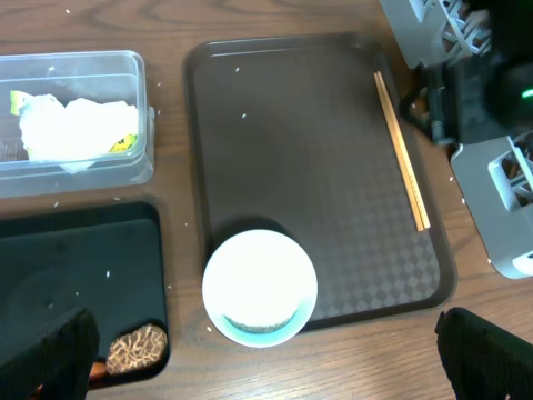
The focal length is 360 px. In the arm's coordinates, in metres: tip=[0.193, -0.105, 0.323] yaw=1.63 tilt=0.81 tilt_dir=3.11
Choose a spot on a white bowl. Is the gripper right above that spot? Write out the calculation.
White bowl: at (261, 259)
Spot straight below the gripper: (239, 330)
Offset right in the picture ≈ 0.023 m
Offset up in the picture ≈ 0.078 m
Picture right, in the arm's axes = (cos(yaw), sin(yaw)) = (cos(1.63), sin(1.63)) = (-0.059, 0.998)
Picture up, in the arm's axes = (-sin(yaw), cos(yaw)) = (-0.998, -0.059)
Move = offset right * picture right + offset up * picture up = 0.023 * (-0.059, 0.998) + 0.078 * (-0.998, -0.059) = (-0.079, 0.018) m
Target = tip + move = (0.193, -0.105) + (-0.079, 0.018) = (0.114, -0.087) m
Distance to move = sqrt((-0.079)^2 + 0.018^2) = 0.081 m
Lined up (within 0.02 m)? 0.081 >= 0.02, so no
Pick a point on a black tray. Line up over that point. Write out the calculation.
Black tray: at (298, 176)
Spot straight below the gripper: (239, 330)
Offset right in the picture ≈ 0.069 m
Offset up in the picture ≈ 0.191 m
Picture right, in the arm's axes = (cos(yaw), sin(yaw)) = (cos(1.63), sin(1.63)) = (-0.059, 0.998)
Picture up, in the arm's axes = (-sin(yaw), cos(yaw)) = (-0.998, -0.059)
Move = offset right * picture right + offset up * picture up = 0.069 * (-0.059, 0.998) + 0.191 * (-0.998, -0.059) = (-0.195, 0.058) m
Target = tip + move = (0.193, -0.105) + (-0.195, 0.058) = (-0.002, -0.047) m
Distance to move = sqrt((-0.195)^2 + 0.058^2) = 0.203 m
Lined up before moving (within 0.02 m)? 0.203 >= 0.02, so no
